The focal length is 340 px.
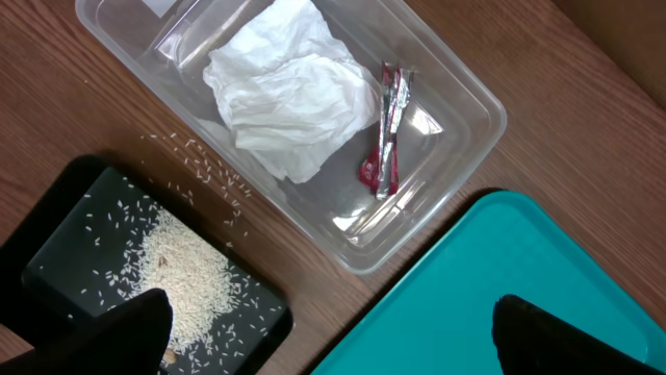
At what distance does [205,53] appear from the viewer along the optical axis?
0.356 metres

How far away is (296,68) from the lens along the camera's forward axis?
1.080ft

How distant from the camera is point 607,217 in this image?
1.291 feet

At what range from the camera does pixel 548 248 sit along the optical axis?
0.387 meters

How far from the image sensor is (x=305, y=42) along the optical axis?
34.1 cm

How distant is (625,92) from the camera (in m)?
0.388

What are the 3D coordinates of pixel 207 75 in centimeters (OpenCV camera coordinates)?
(-12.9, -11.5, 34.0)

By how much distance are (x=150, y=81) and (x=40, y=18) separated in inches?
8.18

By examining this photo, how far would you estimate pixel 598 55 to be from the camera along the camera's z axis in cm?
38.4

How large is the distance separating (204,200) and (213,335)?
148 mm

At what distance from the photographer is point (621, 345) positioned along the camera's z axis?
0.398 m

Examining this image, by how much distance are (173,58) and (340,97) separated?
184mm

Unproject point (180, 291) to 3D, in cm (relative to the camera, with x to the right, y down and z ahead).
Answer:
(-16.7, 11.0, 36.3)

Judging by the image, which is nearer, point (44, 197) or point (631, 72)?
point (44, 197)

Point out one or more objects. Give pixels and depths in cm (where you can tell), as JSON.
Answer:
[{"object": "crumpled white napkin", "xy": [286, 94], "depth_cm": 32.8}, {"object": "clear tub", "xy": [457, 94]}, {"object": "black tray", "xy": [62, 208], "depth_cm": 34.7}, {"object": "red-and-white wrapper", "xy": [385, 146], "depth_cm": 31.6}]

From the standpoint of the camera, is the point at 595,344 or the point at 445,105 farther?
the point at 445,105

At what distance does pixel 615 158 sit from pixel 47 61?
0.638 m

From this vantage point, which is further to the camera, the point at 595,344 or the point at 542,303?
the point at 542,303
